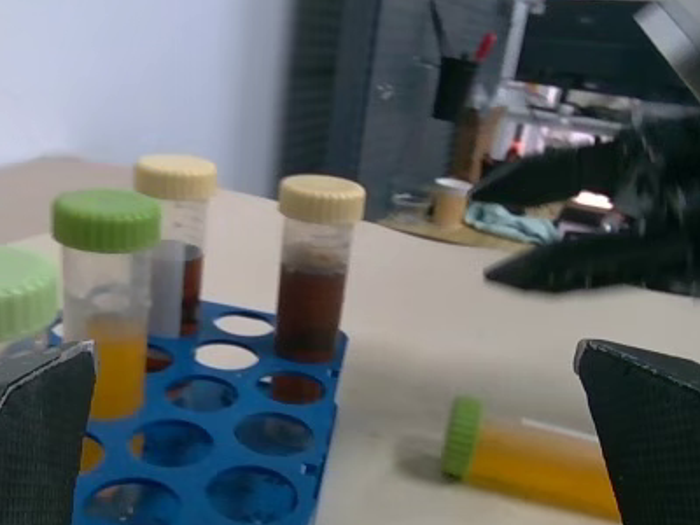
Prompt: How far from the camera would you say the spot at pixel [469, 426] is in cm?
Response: 29.5

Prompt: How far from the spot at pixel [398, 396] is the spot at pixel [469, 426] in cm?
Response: 7.2

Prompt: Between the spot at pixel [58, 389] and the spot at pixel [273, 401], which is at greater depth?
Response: spot at pixel [273, 401]

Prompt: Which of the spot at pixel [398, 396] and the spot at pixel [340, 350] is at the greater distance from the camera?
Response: spot at pixel [398, 396]

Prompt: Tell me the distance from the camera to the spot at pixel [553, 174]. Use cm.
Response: 32.6

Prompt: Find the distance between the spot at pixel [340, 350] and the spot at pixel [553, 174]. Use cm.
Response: 12.6

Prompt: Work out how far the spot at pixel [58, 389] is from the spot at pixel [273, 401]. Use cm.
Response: 18.0

